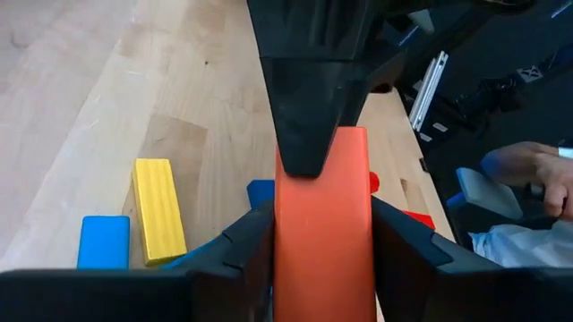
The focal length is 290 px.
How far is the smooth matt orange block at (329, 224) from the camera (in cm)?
8.5
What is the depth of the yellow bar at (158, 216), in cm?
20.4
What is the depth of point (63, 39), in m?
0.235
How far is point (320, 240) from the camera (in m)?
0.084
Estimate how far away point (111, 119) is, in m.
0.222
